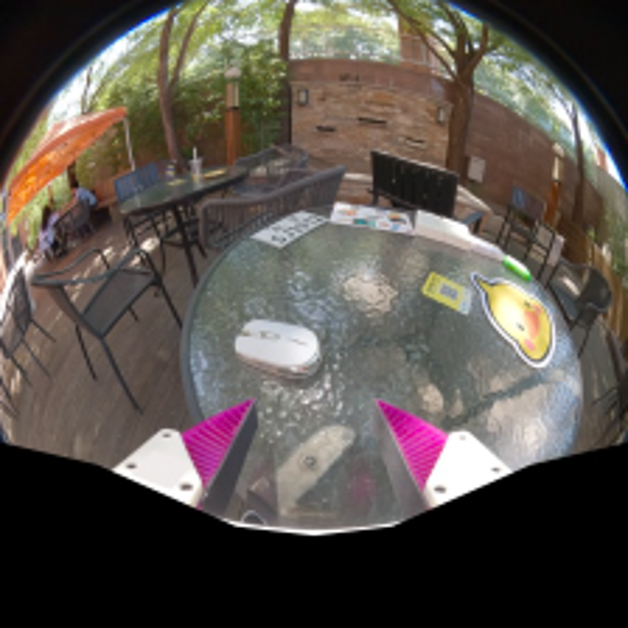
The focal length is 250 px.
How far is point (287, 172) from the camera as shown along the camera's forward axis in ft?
3.91

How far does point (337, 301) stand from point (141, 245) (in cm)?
264.3

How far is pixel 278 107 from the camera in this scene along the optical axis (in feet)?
8.68

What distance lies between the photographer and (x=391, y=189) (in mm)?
1076

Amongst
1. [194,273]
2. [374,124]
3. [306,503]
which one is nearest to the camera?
[306,503]

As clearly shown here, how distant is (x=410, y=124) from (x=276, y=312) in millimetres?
4187

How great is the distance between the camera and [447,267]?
1.436 ft

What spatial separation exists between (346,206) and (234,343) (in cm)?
52.4

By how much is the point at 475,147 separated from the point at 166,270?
16.104 feet

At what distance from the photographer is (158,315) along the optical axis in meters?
1.35

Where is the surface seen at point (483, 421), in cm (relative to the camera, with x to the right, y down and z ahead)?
(19.5, 12.5, 21.0)

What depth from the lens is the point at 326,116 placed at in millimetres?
2956

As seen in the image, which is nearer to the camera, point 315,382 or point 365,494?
point 365,494

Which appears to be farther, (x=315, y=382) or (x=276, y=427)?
(x=315, y=382)

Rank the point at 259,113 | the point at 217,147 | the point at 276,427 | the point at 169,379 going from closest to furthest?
the point at 276,427
the point at 169,379
the point at 259,113
the point at 217,147

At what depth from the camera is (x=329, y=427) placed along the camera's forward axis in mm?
218

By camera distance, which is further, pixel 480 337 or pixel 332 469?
pixel 480 337

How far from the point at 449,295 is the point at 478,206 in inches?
95.97

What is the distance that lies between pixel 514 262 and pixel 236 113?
3566mm

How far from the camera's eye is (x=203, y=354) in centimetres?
27.4

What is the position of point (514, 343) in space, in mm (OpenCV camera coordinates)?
(323, 49, 293)

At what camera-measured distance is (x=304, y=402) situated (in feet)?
0.78

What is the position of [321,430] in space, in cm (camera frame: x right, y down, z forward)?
(0.6, 11.2, 21.6)
